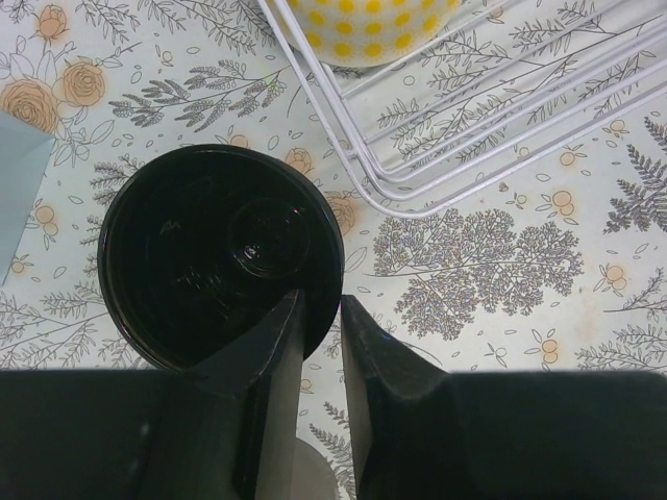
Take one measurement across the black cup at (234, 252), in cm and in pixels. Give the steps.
Actual span ≈ 9.0 cm
Edge pixels: (98, 267), (340, 241)
Span in the image = sqrt((340 - 98)^2 + (267 - 241)^2) = 243 px
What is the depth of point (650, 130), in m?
0.241
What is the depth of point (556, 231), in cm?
25.3
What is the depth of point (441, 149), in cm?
24.9
